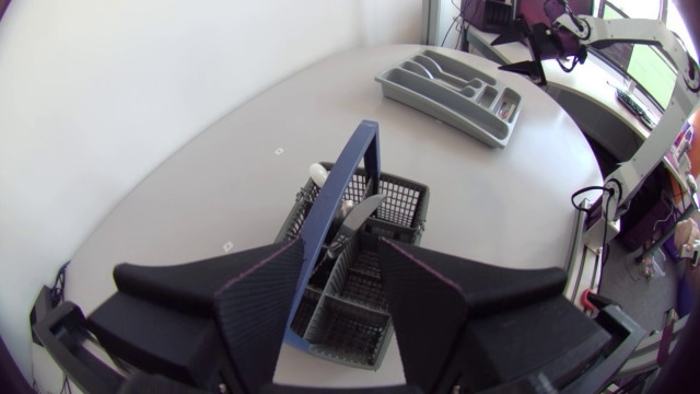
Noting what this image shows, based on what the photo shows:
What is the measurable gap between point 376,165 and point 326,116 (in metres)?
0.344

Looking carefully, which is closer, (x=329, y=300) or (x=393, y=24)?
(x=329, y=300)

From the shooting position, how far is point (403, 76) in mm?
610

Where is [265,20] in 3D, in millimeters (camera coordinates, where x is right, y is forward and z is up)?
(-217, 594, 462)

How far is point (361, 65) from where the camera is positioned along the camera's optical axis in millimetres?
763

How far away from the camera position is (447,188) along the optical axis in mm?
426

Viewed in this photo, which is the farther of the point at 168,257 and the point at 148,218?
the point at 148,218

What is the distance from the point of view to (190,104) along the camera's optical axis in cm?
56.9

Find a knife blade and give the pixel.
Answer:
(357, 219)

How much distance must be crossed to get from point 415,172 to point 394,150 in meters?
0.069

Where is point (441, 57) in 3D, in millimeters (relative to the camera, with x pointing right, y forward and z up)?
(322, 673, 384)

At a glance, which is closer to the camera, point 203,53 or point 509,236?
point 509,236

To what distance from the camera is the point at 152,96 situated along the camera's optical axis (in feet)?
1.538

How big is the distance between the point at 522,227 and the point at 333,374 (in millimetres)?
393

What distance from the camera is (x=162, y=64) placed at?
44.7cm

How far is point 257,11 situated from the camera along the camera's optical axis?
0.560 meters

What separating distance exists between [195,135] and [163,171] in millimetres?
143

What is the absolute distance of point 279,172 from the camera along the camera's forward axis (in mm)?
494

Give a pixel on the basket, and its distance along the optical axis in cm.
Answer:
[400,201], 33.5 cm
